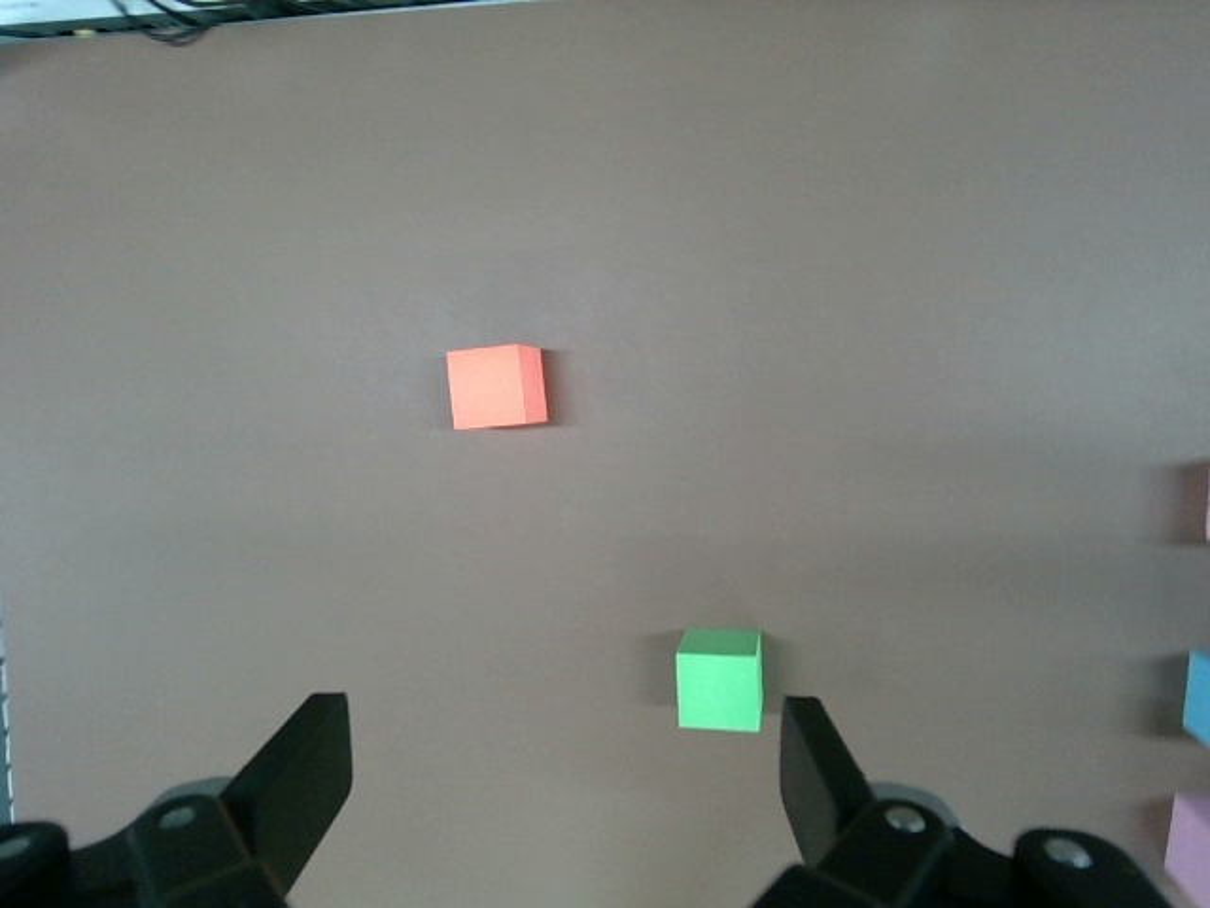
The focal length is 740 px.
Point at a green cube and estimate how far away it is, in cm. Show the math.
Location: (721, 678)
Opposite edges: (719, 630), (719, 731)
Span in the image = 731 − 630 = 101 px
Physical span ≈ 7.7 cm
Distance from the camera = focal length × physical span ÷ span in the image = 740 × 7.7 ÷ 101 = 56.4 cm
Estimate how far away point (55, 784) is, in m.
0.775
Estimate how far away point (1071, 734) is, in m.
0.570
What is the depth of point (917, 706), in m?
0.590
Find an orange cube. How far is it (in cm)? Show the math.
Location: (498, 386)
Opposite edges: (451, 392), (545, 382)
Span in the image = √((545 − 451)² + (392 − 382)²) = 95 px
Physical span ≈ 7.7 cm
Distance from the camera = focal length × physical span ÷ span in the image = 740 × 7.7 ÷ 95 = 60.0 cm
